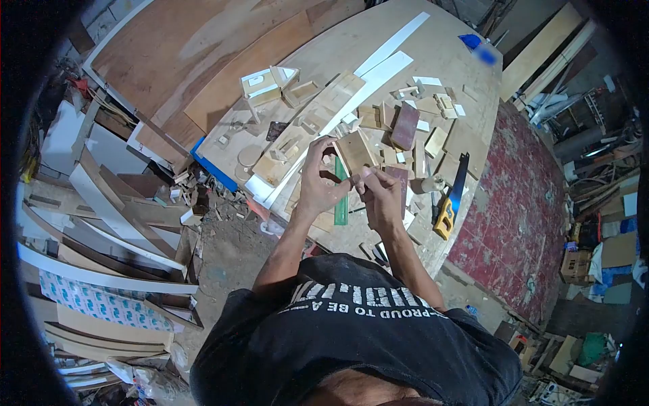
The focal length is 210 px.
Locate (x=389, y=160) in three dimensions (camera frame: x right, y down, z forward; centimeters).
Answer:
(21.0, -19.4, 78.5)

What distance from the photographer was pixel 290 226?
400 millimetres

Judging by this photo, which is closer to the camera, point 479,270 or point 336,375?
point 336,375

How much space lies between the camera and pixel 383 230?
0.380 metres

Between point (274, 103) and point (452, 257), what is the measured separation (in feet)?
5.224

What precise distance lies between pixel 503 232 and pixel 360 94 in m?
1.864

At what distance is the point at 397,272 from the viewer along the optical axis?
0.395m

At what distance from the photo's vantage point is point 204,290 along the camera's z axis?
51.47 inches

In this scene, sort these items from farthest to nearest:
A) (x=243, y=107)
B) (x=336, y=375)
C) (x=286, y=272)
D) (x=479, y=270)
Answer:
(x=479, y=270) > (x=243, y=107) > (x=286, y=272) > (x=336, y=375)

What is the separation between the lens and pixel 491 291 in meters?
1.477

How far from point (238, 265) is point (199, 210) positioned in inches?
20.51

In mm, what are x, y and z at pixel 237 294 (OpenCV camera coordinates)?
(-183, 158, 336)

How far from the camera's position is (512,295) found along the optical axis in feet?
4.994

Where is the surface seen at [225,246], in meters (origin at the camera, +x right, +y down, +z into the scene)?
(-0.831, 0.275, 1.397)

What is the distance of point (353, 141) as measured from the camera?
13.71 inches

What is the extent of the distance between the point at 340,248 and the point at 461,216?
0.562 metres

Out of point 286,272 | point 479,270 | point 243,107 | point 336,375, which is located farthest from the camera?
point 479,270

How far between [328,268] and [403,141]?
1.965 ft

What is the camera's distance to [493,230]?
1528 millimetres

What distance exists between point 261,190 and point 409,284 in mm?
569

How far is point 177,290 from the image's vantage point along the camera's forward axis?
3.986 feet

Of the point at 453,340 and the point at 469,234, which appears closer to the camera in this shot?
the point at 453,340
